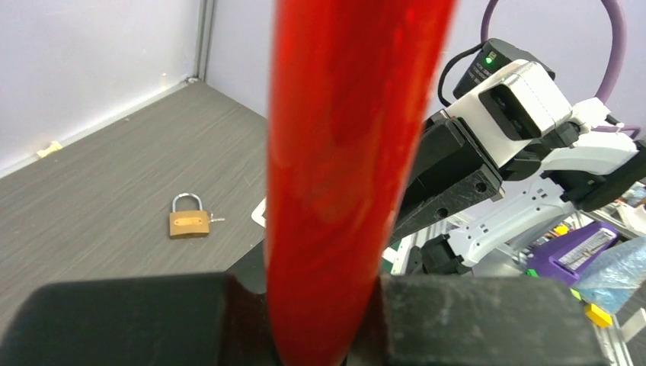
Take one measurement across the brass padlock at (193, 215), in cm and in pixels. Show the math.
Real size ~ 6.6 cm
Edges: (170, 215), (207, 215)
Size in pixels = 207 - 170 = 37 px
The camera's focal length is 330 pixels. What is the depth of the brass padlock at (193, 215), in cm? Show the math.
Distance from the camera = focal length * real size / size in pixels = 330 * 6.6 / 37 = 58.9 cm
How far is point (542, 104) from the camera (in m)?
0.19
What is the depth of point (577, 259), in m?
0.80
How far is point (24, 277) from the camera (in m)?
0.47
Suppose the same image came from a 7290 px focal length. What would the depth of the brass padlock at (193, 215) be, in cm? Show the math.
Distance from the camera = focal length * real size / size in pixels = 7290 * 6.6 / 37 = 1300.4 cm
